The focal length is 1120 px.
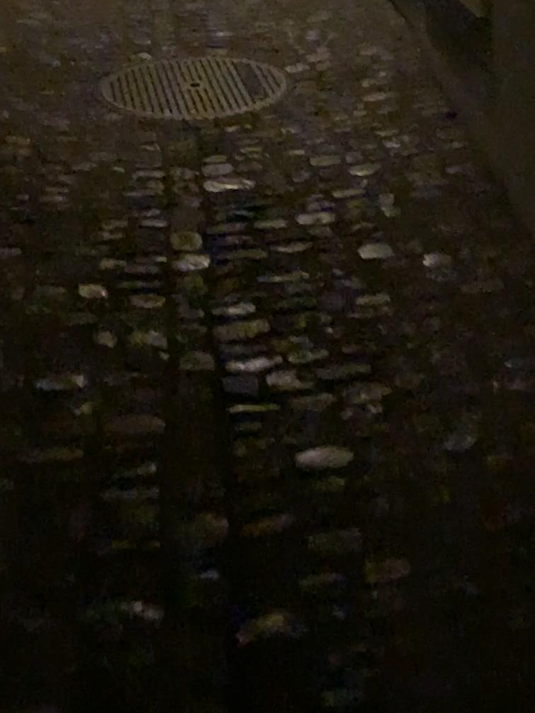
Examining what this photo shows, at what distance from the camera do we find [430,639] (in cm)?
168

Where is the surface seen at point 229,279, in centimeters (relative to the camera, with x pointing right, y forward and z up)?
(-9, 272, 19)

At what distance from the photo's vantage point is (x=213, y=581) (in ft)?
6.00

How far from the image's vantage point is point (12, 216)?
3046 millimetres

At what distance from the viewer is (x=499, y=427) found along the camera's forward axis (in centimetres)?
212

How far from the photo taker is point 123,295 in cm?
265

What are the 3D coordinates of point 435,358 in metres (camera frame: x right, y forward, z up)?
(0.36, 2.35, -0.01)

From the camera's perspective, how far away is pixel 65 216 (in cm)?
305

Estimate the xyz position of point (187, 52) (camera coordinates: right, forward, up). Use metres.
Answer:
(-0.32, 4.44, 1.21)

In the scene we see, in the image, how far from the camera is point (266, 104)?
12.6 feet

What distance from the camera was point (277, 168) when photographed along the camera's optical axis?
332cm

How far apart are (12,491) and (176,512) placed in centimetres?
30

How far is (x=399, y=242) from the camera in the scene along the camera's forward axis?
2.83 meters
